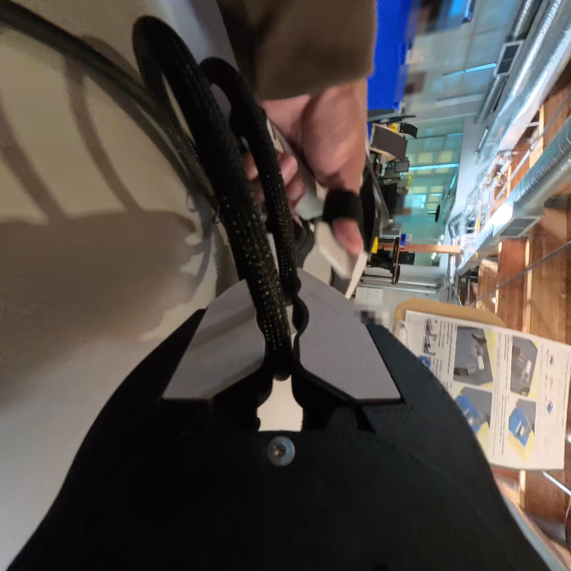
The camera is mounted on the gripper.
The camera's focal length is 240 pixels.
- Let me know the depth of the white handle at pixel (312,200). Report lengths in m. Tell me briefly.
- 0.202 m from the camera.
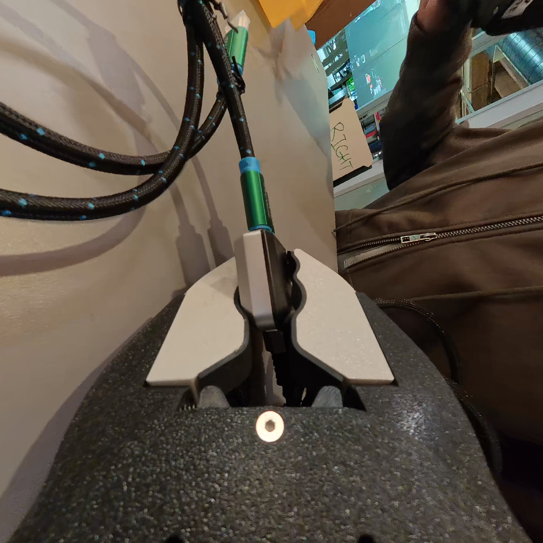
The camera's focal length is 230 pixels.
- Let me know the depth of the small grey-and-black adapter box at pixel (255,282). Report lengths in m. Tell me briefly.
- 0.085 m from the camera.
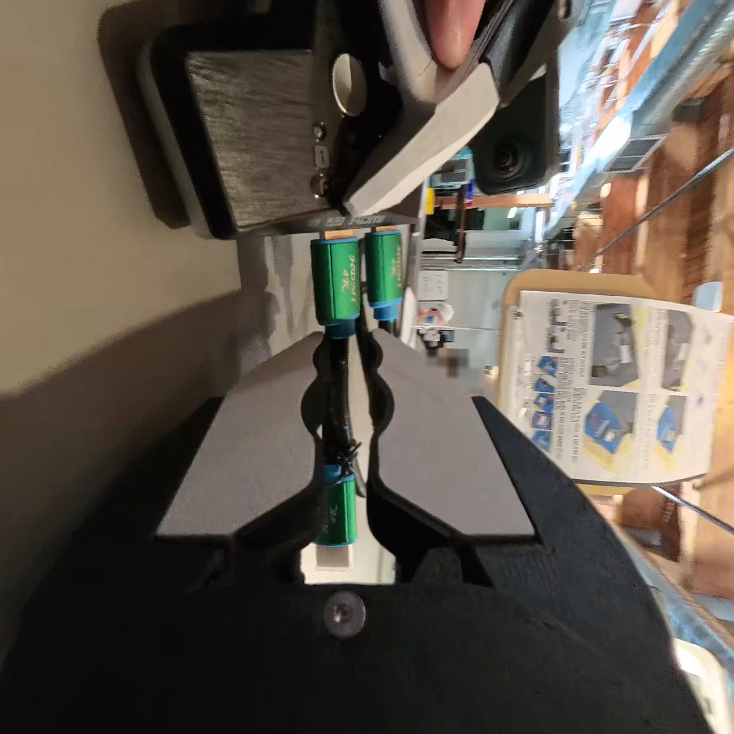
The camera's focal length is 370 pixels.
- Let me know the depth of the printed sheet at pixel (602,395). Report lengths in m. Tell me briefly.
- 0.579 m from the camera.
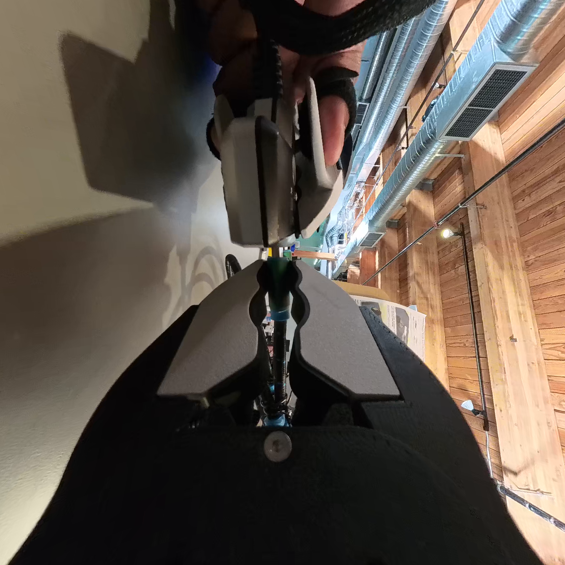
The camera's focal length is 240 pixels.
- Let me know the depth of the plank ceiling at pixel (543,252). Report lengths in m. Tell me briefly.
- 2.121 m from the camera.
